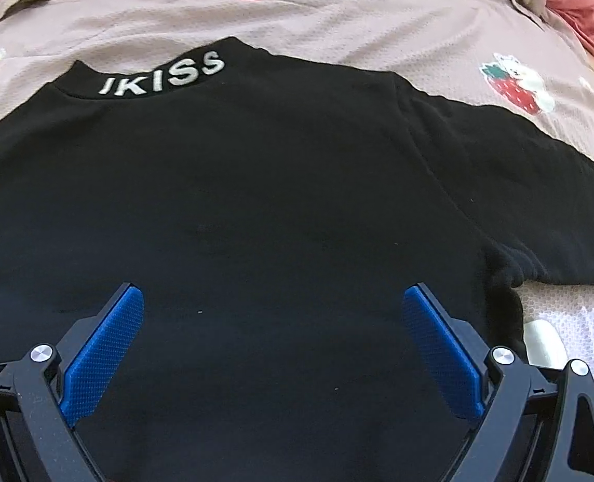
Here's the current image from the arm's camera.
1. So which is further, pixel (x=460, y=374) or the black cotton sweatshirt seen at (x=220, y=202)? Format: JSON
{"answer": "black cotton sweatshirt seen at (x=220, y=202)"}
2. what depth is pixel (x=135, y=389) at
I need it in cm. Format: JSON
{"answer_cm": 12.0}
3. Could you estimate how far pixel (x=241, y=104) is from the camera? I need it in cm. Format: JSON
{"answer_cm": 18.5}
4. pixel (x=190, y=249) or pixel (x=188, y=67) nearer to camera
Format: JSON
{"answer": "pixel (x=190, y=249)"}
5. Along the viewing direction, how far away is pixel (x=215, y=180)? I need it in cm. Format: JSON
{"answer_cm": 16.4}
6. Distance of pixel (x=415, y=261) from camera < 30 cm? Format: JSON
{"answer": true}
